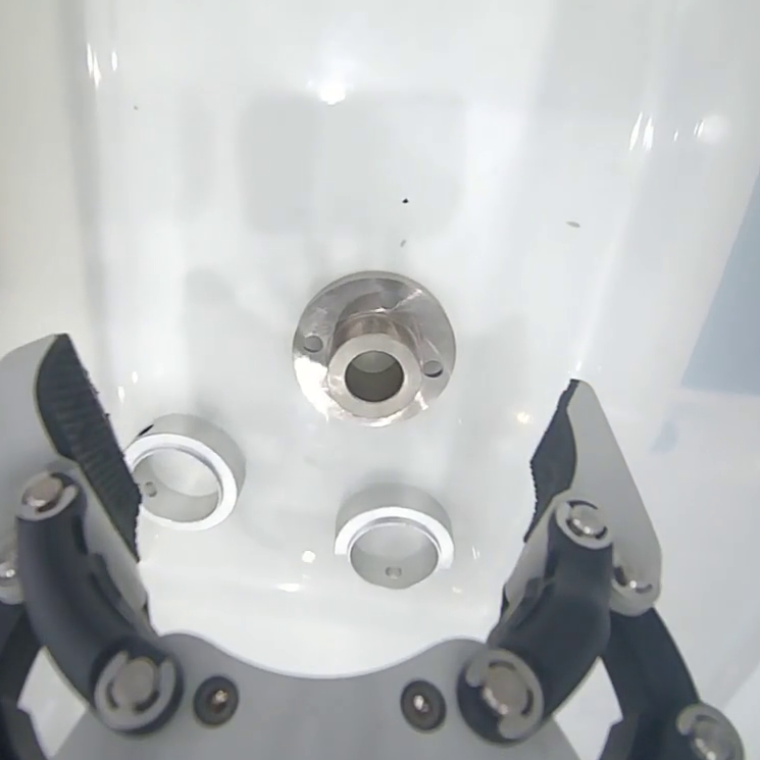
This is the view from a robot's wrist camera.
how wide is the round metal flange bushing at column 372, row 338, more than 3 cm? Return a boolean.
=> true
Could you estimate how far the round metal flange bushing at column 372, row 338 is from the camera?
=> 14.8 cm
